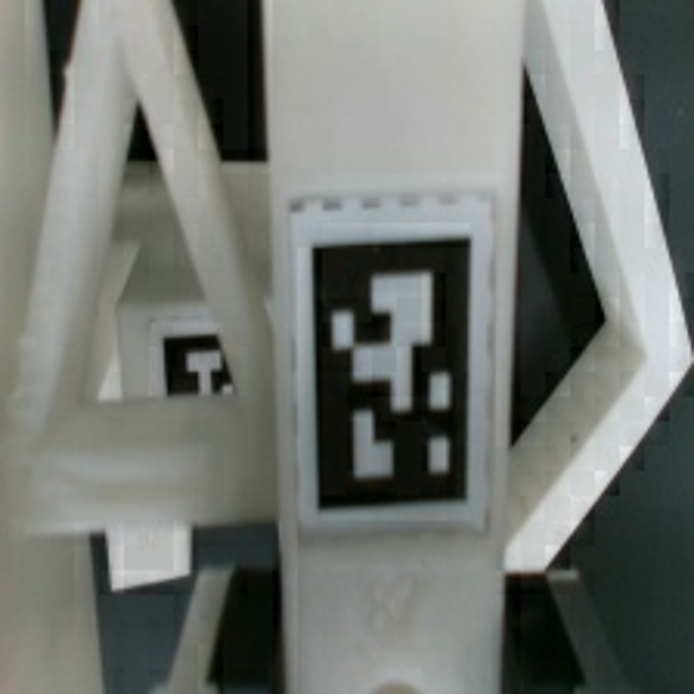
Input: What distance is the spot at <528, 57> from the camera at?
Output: 0.20m
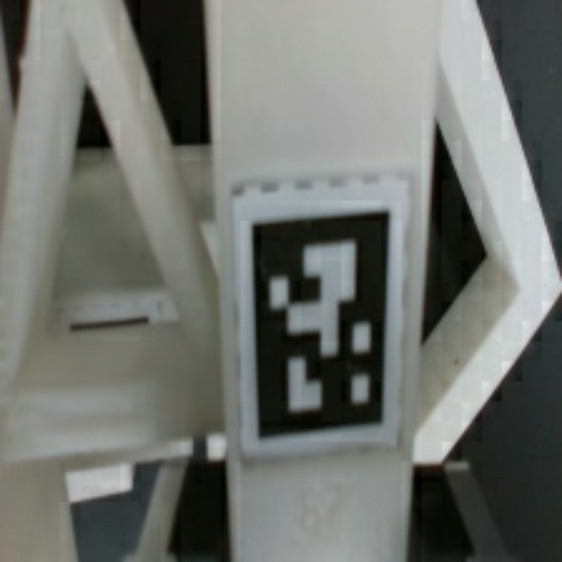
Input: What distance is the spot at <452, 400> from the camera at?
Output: 0.22m
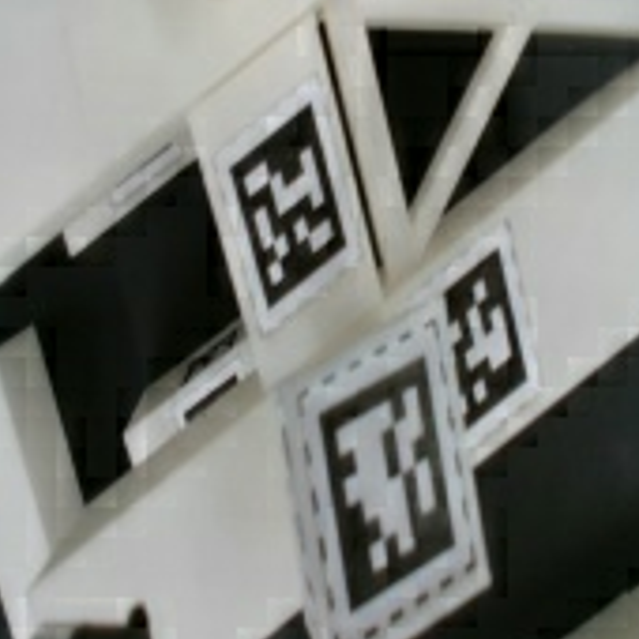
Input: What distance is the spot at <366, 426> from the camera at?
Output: 0.10m
